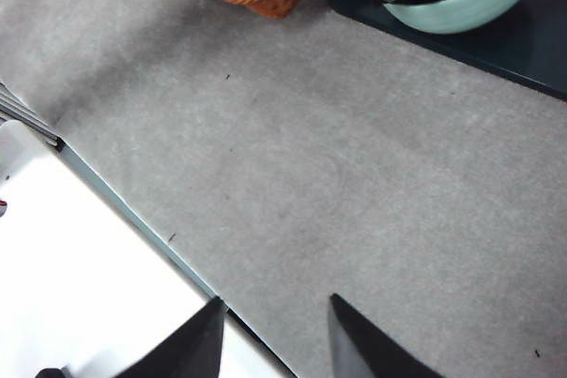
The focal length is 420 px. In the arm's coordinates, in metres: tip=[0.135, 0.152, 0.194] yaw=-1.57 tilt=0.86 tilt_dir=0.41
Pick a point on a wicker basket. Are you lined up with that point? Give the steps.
Wicker basket: at (271, 0)
Going straight down, the gripper lands at: (388, 352)
Offset right in the image: about -0.062 m
Offset up in the image: about 0.281 m
Image right, in the arm's axes = (cos(yaw), sin(yaw)) = (cos(-1.57), sin(-1.57)) = (0.001, -1.000)
Image up, in the arm's axes = (-sin(yaw), cos(yaw)) = (1.000, 0.001)
Move = offset right * image right + offset up * image up = -0.062 * (0.001, -1.000) + 0.281 * (1.000, 0.001) = (0.281, 0.062) m
Goal = tip + move = (0.135, 0.152) + (0.281, 0.062) = (0.416, 0.214) m
Length of the move = sqrt(0.281^2 + 0.062^2) = 0.288 m
Lined up (within 0.02 m)? 0.288 >= 0.02, so no
